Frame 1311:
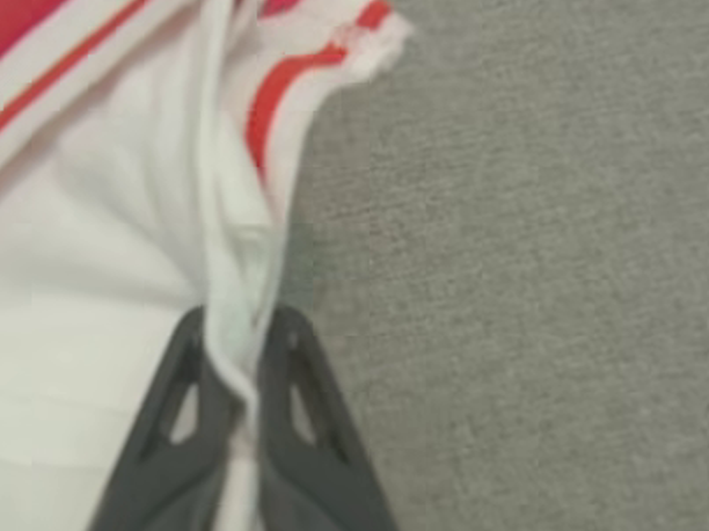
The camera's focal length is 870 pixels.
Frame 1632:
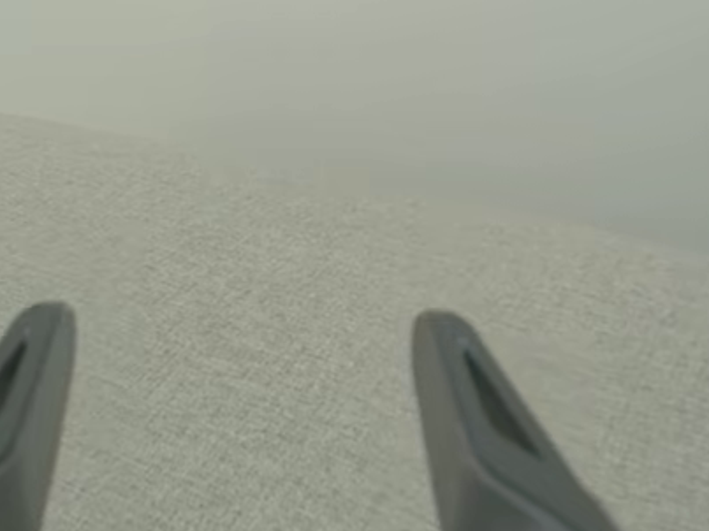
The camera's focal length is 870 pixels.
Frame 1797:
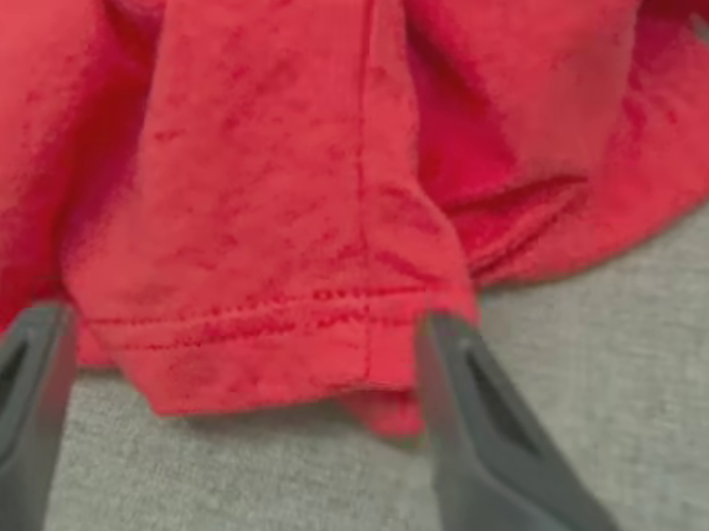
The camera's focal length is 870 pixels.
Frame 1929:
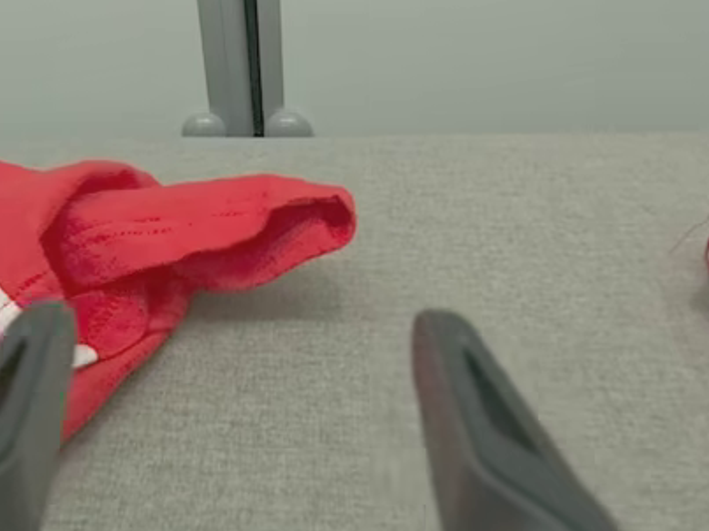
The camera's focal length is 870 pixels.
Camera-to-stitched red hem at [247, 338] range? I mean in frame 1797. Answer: 5.9 in
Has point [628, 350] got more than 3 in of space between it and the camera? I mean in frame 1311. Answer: yes
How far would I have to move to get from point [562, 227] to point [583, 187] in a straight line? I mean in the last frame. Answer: 1.7 in
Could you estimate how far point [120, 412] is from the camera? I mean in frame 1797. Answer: 6.8 in
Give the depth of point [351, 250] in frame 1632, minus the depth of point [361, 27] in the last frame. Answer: -11.6 in
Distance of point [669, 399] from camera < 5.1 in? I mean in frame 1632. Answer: no
